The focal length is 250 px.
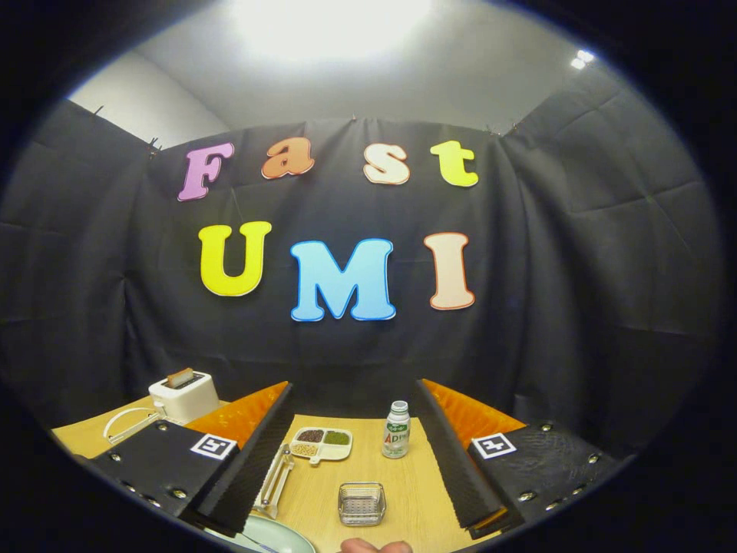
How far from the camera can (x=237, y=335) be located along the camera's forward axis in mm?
789

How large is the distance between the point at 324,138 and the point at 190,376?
1.10m

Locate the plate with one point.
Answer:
(272,536)

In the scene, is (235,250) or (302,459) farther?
(235,250)

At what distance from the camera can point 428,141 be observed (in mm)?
900

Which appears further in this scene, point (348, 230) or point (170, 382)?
point (348, 230)

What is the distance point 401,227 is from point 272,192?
0.50 meters

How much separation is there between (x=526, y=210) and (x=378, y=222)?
1.909 feet

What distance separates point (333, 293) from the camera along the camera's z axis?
32.30 inches

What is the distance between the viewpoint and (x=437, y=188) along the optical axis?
872 millimetres

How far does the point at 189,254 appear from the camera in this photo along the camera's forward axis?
791 mm

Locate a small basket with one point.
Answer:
[361,503]

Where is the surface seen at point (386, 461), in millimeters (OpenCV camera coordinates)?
(49, 509, 444)

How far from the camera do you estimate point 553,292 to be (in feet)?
2.23

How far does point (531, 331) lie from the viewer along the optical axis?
73.9 centimetres

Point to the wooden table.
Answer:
(399,491)

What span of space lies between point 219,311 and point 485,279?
0.96 meters

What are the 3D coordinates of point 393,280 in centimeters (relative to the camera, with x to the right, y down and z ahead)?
(8.3, 1.6, 83.3)

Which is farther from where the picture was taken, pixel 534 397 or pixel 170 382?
pixel 534 397

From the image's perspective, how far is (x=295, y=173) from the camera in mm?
853
